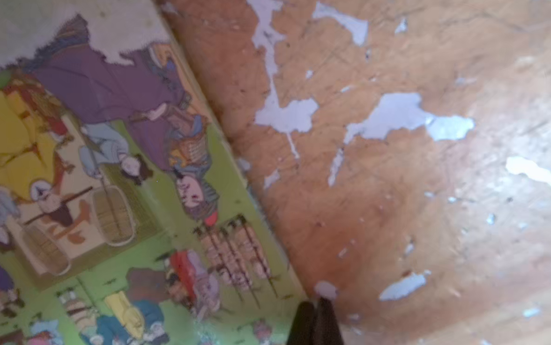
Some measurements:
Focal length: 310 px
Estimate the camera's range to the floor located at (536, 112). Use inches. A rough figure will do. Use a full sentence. The distance between the lens and the floor located at (536, 112) is 3 in.
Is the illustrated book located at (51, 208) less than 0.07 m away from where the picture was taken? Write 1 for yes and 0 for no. 0
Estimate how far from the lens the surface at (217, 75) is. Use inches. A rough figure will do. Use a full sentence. Along the camera's viewing axis, the surface at (217, 75) is 3 in out.
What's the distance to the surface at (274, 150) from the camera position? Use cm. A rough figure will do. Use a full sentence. In camera coordinates, the surface at (274, 150) has a depth of 9 cm.
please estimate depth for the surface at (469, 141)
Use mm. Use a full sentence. Seen from the camera, the surface at (469, 141) lies at a depth of 74 mm.
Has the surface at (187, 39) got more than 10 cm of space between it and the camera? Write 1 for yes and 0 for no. 0
